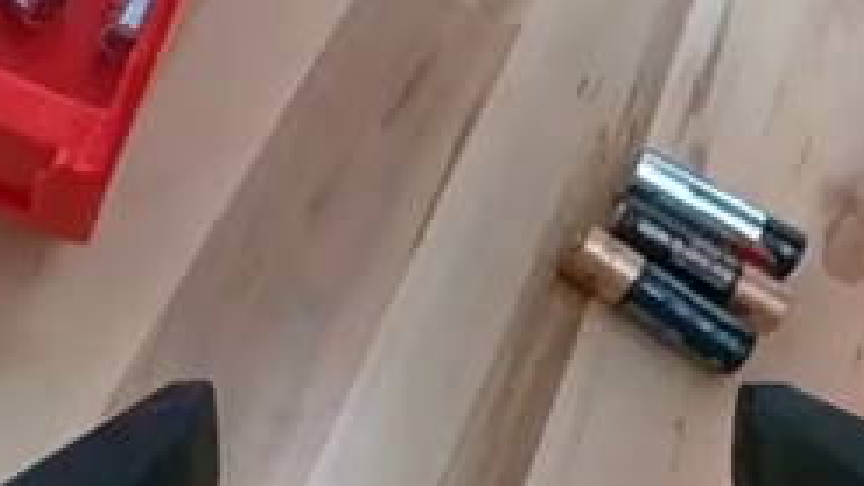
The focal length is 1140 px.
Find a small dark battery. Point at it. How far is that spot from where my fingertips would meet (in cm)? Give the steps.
Where the fingertips would meet: pixel (493, 441), depth ≈ 11.0 cm
Small dark battery: pixel (603, 267), depth ≈ 27.5 cm
Ahead = object depth - fingertip depth = 27.5 - 11.0 = 16.5 cm
Right of the fingertips ≈ 4.2 cm
Down from the fingertips ≈ -1.3 cm
Distance = √(ahead² + right² + down²) = √(16.5² + 4.2² + (-1.3)²) = 17.1 cm
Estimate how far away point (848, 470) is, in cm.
8.5
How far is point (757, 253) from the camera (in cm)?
29.0
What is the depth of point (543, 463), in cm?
25.6
